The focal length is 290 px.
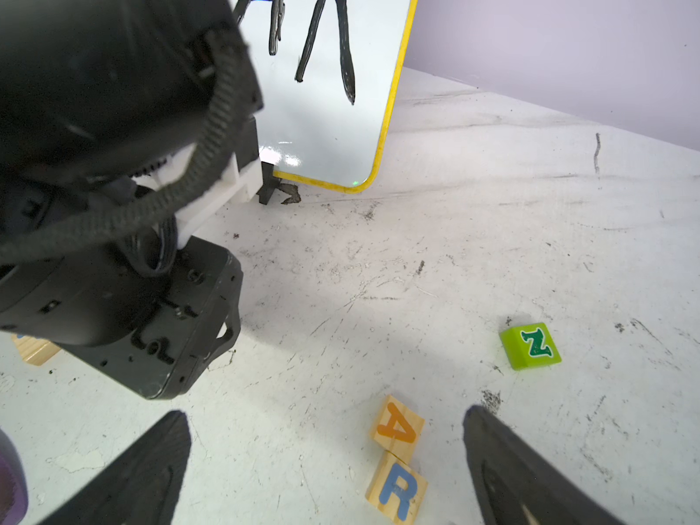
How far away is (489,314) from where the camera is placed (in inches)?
10.83

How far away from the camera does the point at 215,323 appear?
135mm

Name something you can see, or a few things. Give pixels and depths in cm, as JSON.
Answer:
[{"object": "block", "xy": [396, 427], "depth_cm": 21.2}]

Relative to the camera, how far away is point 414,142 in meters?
0.369

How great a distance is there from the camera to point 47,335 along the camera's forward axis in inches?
3.71

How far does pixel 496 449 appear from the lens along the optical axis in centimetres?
8.3

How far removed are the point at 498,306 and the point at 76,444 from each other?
0.348m

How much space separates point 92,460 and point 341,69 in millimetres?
350

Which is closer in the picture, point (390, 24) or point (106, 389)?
point (106, 389)

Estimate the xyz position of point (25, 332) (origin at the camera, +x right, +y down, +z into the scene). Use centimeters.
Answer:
(-10.9, 2.2, 8.8)

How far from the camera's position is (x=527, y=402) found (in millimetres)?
245

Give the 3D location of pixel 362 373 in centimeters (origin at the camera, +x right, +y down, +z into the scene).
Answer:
(0.9, 8.3, 24.0)

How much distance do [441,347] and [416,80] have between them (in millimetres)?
356

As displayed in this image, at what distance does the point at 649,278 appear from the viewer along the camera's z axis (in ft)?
1.015

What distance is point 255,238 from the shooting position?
286 mm

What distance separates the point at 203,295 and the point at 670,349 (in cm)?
37.2

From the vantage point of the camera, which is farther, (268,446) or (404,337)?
(404,337)

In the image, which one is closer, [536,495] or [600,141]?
[536,495]
